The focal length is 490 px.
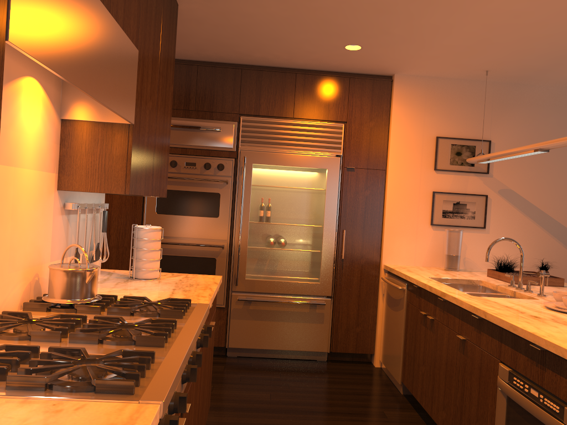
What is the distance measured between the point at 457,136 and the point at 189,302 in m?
3.19

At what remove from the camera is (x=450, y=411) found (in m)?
2.80

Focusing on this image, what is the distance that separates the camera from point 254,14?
316cm

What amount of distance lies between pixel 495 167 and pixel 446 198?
1.75 ft

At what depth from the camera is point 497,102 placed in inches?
172

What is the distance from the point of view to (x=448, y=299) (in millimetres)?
2864

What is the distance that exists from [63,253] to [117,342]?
677mm

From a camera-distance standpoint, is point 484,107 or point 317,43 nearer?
point 317,43

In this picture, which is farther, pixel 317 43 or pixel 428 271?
pixel 428 271

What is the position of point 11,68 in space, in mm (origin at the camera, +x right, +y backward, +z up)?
(-920, -1664, 487)

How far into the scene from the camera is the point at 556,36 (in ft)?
10.5

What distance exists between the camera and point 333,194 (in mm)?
4311

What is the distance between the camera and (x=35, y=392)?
1098 millimetres

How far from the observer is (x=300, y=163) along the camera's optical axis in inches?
169

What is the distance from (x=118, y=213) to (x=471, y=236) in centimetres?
311

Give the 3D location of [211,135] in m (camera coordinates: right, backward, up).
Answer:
(-0.62, -4.26, 0.66)

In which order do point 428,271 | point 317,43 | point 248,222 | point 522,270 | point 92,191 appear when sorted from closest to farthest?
1. point 92,191
2. point 522,270
3. point 317,43
4. point 428,271
5. point 248,222

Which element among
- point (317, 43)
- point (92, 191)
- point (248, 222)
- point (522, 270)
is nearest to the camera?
point (92, 191)

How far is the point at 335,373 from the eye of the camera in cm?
411

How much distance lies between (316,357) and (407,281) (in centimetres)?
119

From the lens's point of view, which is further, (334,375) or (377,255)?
(377,255)

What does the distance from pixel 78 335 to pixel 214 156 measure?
9.61 feet

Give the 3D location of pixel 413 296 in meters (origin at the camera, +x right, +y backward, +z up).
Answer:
(0.94, -3.56, -0.61)
